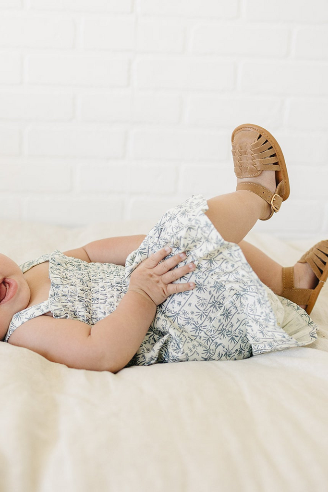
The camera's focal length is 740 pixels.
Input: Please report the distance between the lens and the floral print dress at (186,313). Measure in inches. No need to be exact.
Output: Looks like 37 inches.
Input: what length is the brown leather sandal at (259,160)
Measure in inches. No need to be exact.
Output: Probably 5 inches.
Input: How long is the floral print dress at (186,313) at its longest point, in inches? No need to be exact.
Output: My estimate is 15 inches.
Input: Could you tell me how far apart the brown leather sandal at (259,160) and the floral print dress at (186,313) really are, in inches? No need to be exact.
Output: The distance is about 10 inches.
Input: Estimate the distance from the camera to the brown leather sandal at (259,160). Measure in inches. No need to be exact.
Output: That's 41 inches.
